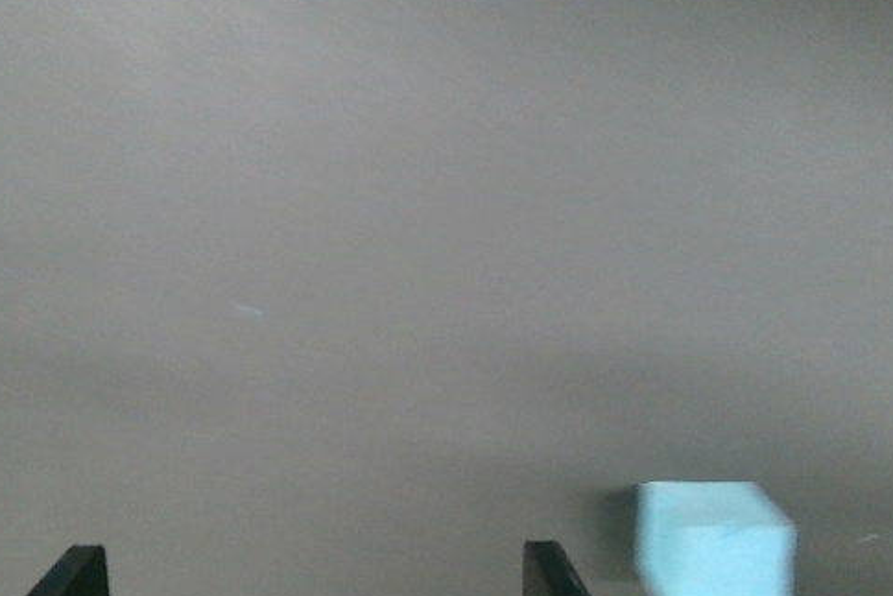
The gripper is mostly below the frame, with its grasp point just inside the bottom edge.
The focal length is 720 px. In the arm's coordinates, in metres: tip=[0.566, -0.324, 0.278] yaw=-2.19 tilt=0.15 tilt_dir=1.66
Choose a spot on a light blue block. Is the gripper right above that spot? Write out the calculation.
Light blue block: at (716, 547)
Where the gripper would land: (400, 334)
Offset right in the image ≈ 0.174 m
Offset up in the image ≈ -0.105 m
Image right, in the arm's axes = (cos(yaw), sin(yaw)) = (cos(-2.19), sin(-2.19)) = (-0.580, -0.814)
Image up, in the arm's axes = (-sin(yaw), cos(yaw)) = (0.814, -0.580)
Move = offset right · image right + offset up · image up = 0.174 · (-0.580, -0.814) + (-0.105) · (0.814, -0.580) = (-0.186, -0.081) m
New position = tip + move = (0.566, -0.324) + (-0.186, -0.081) = (0.380, -0.405) m
Length of the move = √((-0.186)² + (-0.081)²) = 0.203 m
Lined up (within 0.02 m)? 0.203 ≥ 0.02, so no
